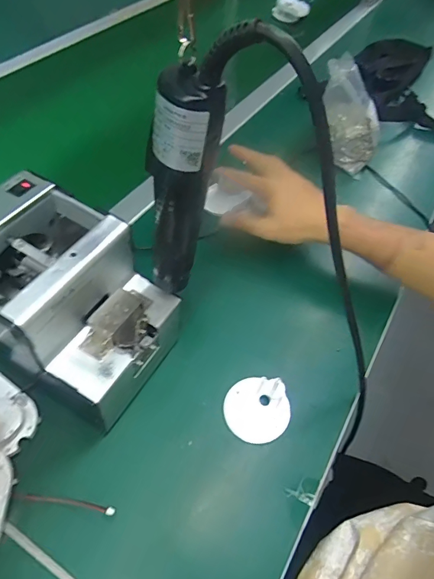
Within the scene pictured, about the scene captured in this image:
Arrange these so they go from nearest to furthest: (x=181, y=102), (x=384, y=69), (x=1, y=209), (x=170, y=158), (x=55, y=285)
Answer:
(x=181, y=102), (x=170, y=158), (x=55, y=285), (x=1, y=209), (x=384, y=69)

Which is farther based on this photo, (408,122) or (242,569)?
(408,122)

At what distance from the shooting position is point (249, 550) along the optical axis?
513 millimetres

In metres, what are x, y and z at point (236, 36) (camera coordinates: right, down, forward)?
(0.008, -0.111, 0.178)

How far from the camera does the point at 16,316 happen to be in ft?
0.926

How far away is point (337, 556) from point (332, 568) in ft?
0.040

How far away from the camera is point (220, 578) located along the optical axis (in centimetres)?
50.3

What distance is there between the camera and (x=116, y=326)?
1.102ft

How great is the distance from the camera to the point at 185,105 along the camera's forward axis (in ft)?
0.678

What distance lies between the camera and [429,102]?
974 millimetres

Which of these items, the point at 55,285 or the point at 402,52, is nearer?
the point at 55,285

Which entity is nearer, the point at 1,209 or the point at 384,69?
the point at 1,209

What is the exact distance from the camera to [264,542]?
1.694ft

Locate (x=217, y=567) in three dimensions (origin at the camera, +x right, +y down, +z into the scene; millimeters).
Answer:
(0, 345, 507)

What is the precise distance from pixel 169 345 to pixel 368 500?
367 mm

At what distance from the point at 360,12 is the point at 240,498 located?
1333 millimetres

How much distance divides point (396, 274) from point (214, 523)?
15.10 inches

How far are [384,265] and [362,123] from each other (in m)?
0.287

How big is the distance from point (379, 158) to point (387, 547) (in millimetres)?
574

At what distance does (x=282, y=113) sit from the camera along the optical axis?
0.869 meters

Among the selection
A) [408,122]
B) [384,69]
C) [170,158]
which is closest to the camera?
[170,158]

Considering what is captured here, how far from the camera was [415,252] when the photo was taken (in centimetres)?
44.8

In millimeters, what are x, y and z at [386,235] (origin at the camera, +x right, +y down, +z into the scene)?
(191, -61, 457)
